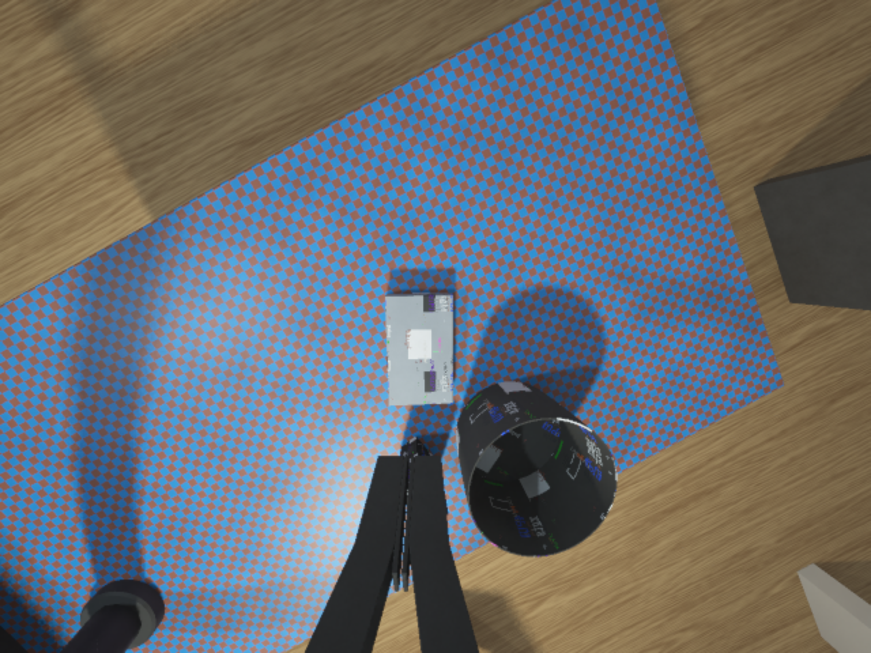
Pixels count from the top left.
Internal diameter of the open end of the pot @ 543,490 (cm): 15 centimeters
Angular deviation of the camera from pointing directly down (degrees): 11°
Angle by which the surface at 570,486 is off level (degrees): 87°
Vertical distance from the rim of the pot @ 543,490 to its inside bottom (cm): 12 centimeters
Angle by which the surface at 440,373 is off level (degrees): 0°
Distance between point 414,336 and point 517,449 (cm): 21 centimeters
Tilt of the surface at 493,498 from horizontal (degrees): 87°
